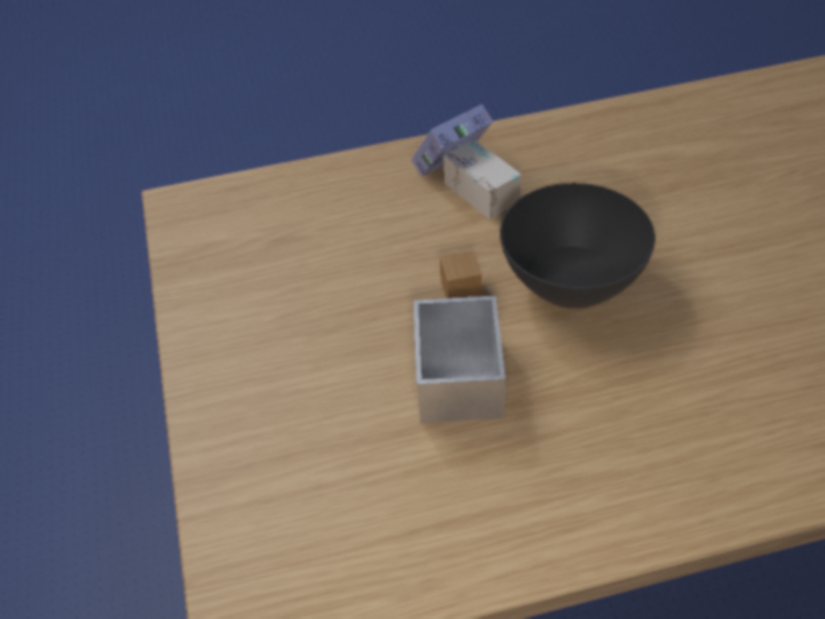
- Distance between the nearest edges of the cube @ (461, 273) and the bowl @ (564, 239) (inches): 1.2
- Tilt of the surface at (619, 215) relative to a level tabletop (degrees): 68
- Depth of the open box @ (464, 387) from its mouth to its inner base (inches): 2.4
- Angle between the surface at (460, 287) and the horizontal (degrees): 89
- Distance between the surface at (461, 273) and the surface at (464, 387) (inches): 6.8
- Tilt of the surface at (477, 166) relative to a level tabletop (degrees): 0
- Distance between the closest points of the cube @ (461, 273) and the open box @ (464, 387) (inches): 2.0
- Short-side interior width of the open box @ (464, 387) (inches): 3.1
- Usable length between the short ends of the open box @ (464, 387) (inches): 4.0
